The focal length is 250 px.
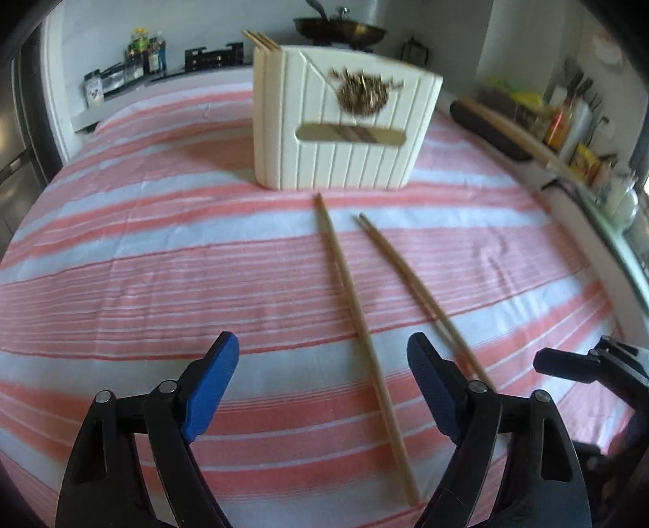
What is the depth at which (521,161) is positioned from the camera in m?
0.315

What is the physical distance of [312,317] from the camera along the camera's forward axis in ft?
0.472

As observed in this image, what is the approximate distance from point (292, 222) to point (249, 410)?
0.136 m

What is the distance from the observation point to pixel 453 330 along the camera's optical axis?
5.69 inches

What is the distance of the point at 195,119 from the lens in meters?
0.321

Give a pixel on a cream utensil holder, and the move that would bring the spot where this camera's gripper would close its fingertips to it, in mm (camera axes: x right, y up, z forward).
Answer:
(345, 130), offset (19, 145, 46)

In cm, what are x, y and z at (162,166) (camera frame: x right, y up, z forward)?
(-18.3, 11.8, 22.8)

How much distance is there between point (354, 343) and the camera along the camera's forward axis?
13.6cm

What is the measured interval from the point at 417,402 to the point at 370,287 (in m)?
0.078

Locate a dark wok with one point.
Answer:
[340, 30]

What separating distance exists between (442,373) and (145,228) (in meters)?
0.225

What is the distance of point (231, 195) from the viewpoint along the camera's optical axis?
204 millimetres

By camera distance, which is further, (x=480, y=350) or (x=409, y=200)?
(x=409, y=200)

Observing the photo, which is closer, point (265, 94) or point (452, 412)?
point (452, 412)

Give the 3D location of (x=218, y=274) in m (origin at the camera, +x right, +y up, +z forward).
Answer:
(-0.068, -0.004, 0.154)

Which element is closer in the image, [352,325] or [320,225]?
[352,325]

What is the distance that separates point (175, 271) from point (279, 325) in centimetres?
8.3

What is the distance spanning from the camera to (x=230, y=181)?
217 mm

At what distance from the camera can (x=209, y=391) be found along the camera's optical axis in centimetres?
7.6
